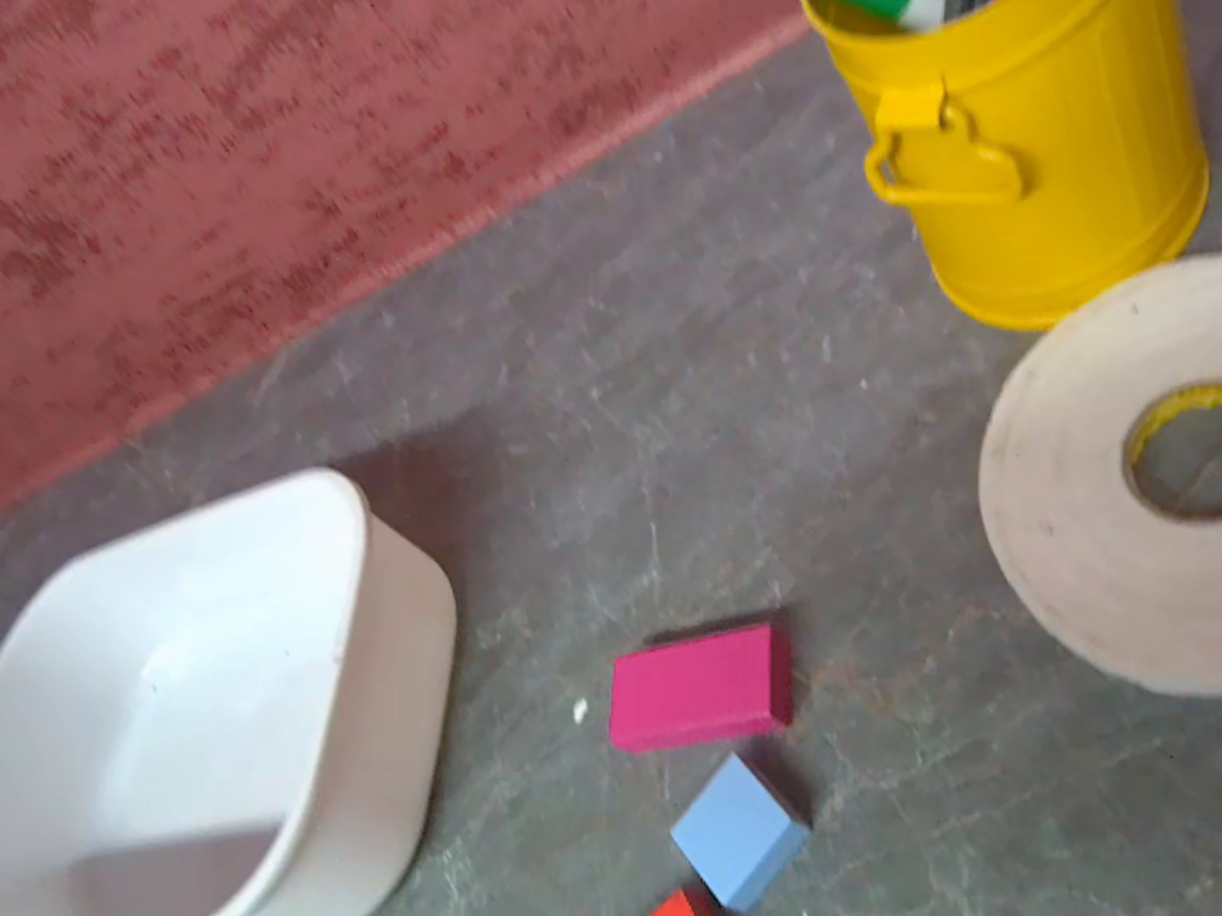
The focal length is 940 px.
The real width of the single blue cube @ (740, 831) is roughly 0.032 metres.
